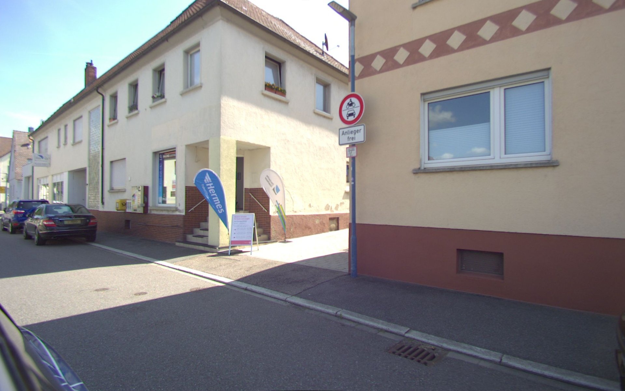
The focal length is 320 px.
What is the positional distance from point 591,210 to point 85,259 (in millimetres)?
10685

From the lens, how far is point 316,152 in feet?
42.7

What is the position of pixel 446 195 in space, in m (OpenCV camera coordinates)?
(2.25, 0.02, 5.27)

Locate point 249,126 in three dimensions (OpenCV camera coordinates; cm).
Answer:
(-184, -208, 1029)

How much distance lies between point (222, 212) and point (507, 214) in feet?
22.2

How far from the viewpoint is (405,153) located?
224 inches

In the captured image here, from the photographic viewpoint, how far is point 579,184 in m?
4.23

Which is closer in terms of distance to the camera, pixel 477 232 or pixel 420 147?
pixel 477 232

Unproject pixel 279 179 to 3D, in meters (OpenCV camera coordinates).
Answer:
(-0.93, -0.48, 10.83)

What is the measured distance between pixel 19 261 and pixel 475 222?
34.8ft

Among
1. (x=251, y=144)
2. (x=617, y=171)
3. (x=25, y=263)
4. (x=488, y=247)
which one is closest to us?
(x=617, y=171)

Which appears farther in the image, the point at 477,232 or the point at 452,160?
the point at 452,160

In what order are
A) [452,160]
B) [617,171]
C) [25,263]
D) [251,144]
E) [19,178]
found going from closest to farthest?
[617,171] < [452,160] < [25,263] < [251,144] < [19,178]

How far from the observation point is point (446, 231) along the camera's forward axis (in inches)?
208

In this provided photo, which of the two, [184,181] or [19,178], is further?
[19,178]

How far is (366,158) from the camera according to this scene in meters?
16.2

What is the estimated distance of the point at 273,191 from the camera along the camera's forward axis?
1072 cm

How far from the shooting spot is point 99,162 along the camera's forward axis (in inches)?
651

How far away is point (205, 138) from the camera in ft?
32.7

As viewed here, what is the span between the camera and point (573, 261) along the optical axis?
4.28 meters

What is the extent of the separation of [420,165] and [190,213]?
26.2 feet

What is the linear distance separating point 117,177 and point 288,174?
8.71 m

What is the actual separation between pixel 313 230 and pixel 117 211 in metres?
8.95
